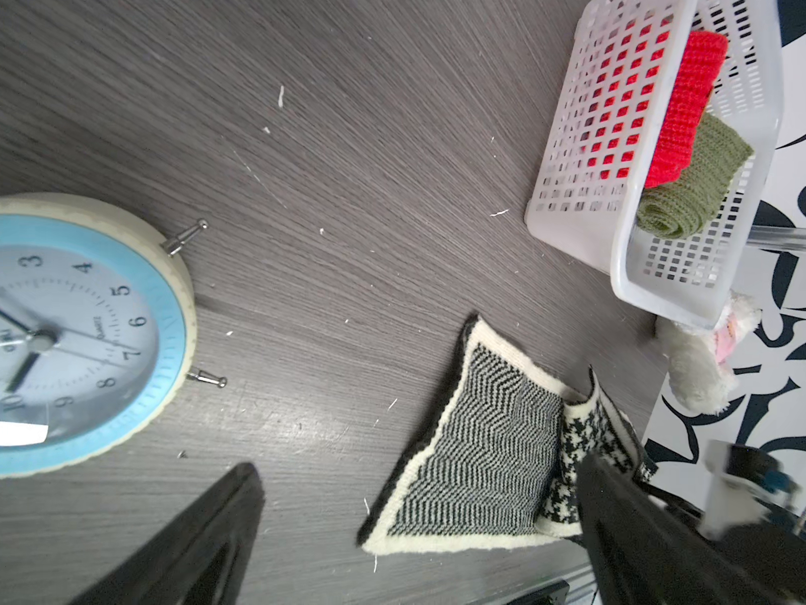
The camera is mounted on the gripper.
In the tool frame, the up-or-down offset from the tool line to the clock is 0.031 m up.
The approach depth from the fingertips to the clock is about 0.030 m.
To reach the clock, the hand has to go left.
